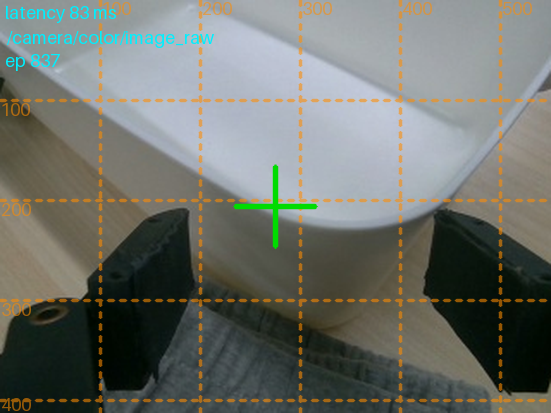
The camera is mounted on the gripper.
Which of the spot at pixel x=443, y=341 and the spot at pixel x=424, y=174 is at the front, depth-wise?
The spot at pixel x=443, y=341, by the look of it.
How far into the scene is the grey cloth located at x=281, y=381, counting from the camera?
That's 5.9 inches.
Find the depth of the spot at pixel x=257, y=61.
10.9 inches, roughly.
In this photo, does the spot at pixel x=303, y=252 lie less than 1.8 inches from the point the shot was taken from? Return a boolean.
false
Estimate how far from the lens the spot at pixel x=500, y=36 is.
8.1 inches or so.
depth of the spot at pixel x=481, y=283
3.0 inches.
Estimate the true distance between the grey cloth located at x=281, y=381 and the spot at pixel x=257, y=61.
8.7 inches or so.
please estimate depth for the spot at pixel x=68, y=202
Maybe 7.9 inches.
